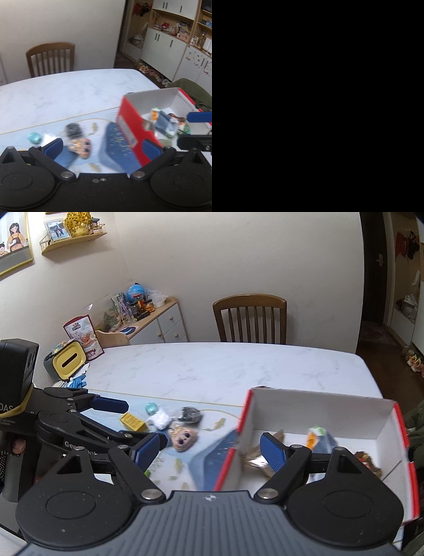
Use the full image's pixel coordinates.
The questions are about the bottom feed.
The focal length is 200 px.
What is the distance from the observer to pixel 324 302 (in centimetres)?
101.9

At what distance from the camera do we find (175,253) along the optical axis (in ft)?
3.546

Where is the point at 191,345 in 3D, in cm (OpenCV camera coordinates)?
(-6.9, -16.0, 73.5)

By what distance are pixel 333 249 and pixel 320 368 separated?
90.5 centimetres

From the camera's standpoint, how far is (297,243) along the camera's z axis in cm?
83.7

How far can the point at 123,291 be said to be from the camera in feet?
3.961

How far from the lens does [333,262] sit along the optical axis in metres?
0.827

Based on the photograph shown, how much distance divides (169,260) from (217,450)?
128.0cm

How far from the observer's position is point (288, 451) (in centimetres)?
9.5

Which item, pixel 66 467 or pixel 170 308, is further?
pixel 170 308

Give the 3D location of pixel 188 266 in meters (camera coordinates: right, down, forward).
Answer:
(-0.148, -0.811, 1.130)

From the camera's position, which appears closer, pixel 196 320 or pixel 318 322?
pixel 318 322

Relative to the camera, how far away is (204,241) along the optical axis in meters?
0.988

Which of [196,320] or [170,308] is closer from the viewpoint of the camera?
[170,308]

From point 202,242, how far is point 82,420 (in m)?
1.277

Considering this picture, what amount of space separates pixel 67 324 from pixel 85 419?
91.0 centimetres

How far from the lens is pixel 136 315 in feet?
3.809
